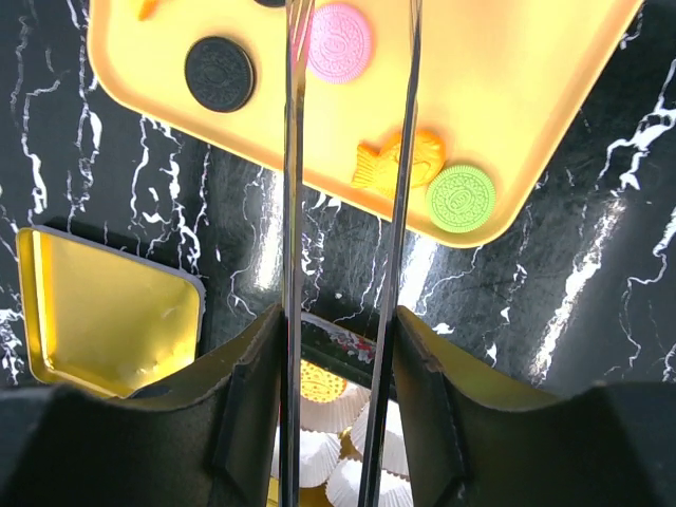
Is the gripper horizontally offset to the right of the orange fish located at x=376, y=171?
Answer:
no
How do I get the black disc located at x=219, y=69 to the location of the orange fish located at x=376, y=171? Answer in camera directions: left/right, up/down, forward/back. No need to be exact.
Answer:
right 10 cm, down 7 cm, back 0 cm
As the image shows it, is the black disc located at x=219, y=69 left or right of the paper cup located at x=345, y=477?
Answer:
left
